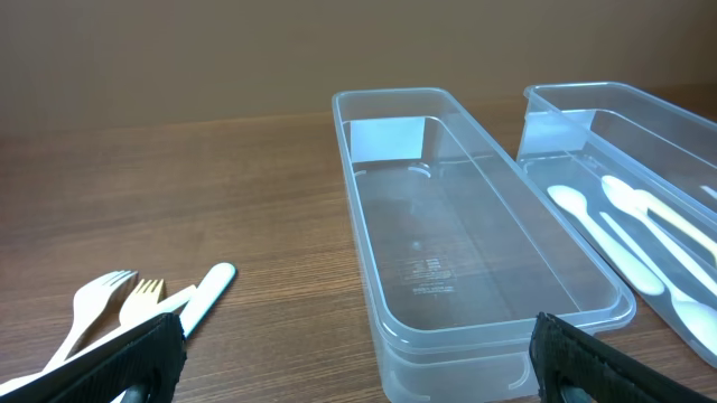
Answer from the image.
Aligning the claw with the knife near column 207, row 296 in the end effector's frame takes 12.3 centimeters left and 12.7 centimeters down.
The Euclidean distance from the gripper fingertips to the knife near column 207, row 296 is 23.9 centimeters.
